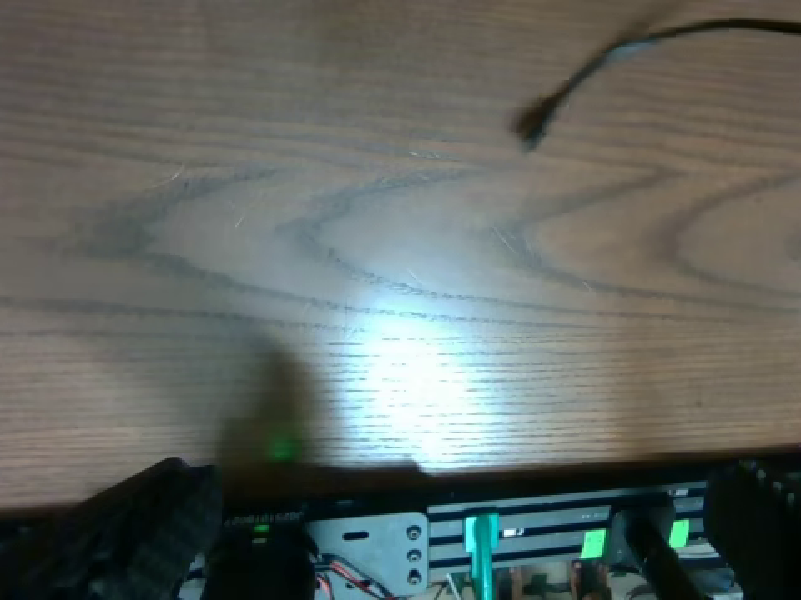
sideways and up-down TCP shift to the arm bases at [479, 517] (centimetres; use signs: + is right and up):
1, -21
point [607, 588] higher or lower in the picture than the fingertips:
lower
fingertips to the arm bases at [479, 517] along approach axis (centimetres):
18
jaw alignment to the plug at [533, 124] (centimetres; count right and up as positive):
4, 3
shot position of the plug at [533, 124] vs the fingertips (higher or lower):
higher
